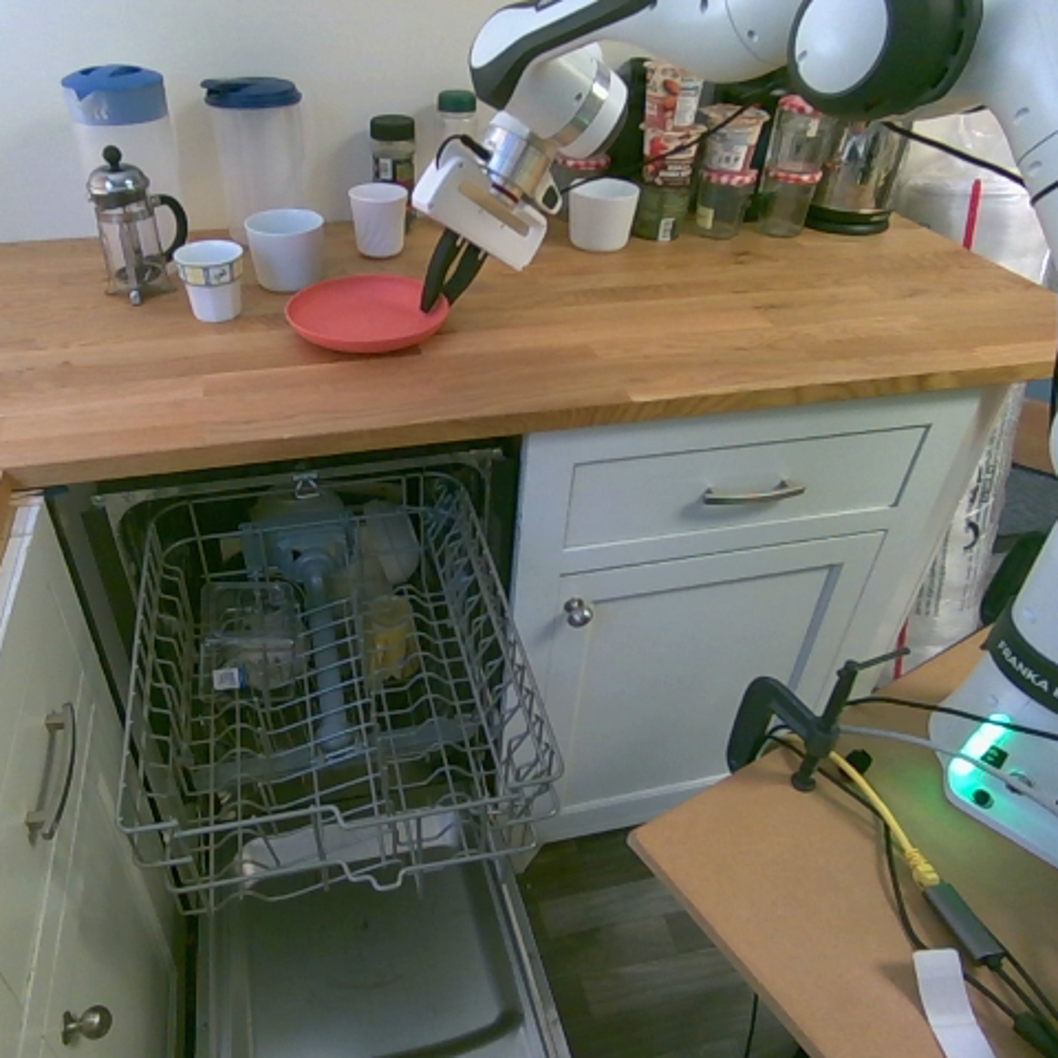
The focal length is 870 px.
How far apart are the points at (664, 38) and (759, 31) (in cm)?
8.2
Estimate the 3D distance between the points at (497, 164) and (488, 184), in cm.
2.4
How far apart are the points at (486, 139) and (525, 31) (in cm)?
17.3
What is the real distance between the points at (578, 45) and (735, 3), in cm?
15.4
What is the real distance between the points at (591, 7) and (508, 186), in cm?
25.8
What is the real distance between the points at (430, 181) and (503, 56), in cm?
16.0
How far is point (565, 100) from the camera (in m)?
0.887
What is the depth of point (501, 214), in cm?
104.8
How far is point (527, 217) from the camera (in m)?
1.069
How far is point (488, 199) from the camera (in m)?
1.024
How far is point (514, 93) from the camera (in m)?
0.878
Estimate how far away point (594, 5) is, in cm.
76.7
